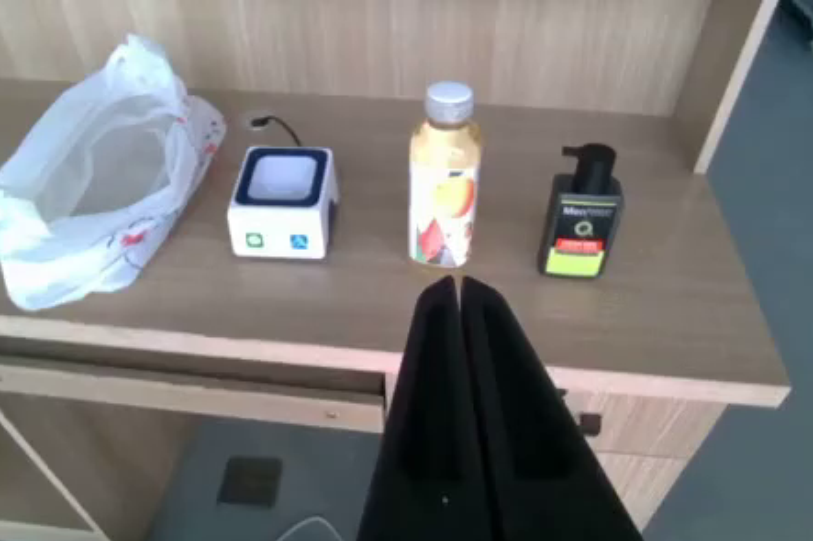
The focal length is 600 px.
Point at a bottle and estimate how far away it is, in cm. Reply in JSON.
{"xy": [446, 138], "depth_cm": 50.4}
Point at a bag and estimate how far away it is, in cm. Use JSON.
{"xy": [100, 176], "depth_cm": 65.1}
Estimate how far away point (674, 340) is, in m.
0.565
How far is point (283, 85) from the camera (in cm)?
85.8
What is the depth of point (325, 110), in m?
0.825
